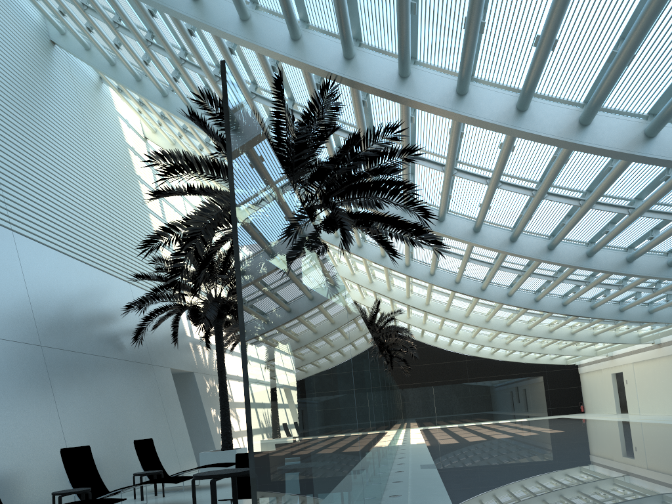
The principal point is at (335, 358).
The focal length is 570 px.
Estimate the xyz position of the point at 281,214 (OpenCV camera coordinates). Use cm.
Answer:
(-28, -73, 291)

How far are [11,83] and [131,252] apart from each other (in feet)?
17.6

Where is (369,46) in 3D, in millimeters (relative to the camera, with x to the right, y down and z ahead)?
(538, -5064, 9281)

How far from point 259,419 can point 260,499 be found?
28 cm

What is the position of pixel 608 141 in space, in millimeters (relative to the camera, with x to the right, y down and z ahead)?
(4075, -3251, 8570)

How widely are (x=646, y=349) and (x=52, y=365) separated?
1005 inches

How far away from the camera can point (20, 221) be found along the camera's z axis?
12249 mm

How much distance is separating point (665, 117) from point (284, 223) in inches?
292

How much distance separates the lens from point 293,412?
2.73 meters

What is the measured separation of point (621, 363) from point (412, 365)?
1345 centimetres

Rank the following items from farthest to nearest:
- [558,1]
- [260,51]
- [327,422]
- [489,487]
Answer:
[260,51] > [489,487] > [558,1] > [327,422]

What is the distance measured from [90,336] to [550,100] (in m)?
10.9

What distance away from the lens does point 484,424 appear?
35.3 meters

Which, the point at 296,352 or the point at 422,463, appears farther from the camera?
the point at 422,463

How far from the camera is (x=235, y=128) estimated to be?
2174 millimetres

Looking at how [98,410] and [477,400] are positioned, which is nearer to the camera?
[98,410]

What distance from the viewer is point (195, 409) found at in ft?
64.0

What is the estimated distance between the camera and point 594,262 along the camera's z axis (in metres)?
14.3

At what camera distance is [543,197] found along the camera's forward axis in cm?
1167

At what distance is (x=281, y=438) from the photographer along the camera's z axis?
95.1 inches

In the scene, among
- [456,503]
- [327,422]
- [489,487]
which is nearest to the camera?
[327,422]

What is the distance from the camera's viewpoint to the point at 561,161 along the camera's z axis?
9.91m

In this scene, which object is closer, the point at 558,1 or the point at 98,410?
the point at 558,1
